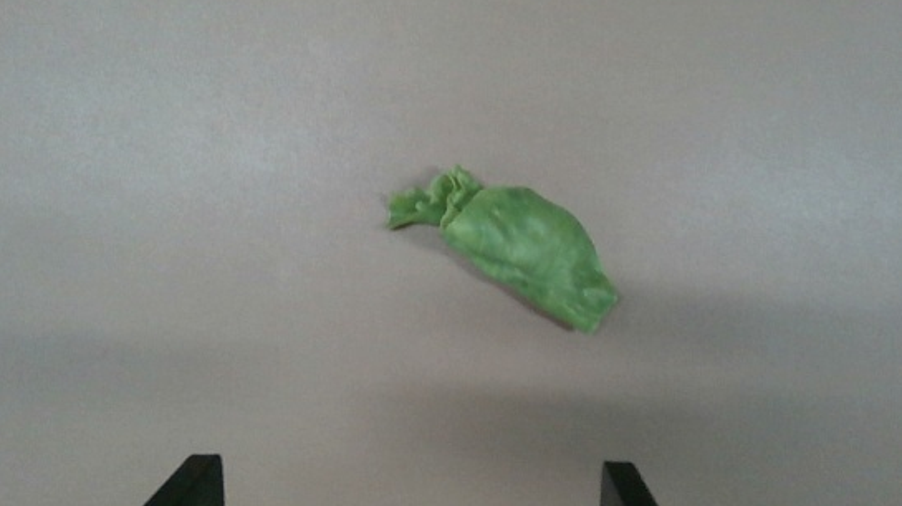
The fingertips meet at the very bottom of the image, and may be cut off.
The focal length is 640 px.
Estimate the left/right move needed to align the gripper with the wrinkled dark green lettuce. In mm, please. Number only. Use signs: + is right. 48
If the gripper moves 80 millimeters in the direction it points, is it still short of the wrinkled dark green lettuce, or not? Yes
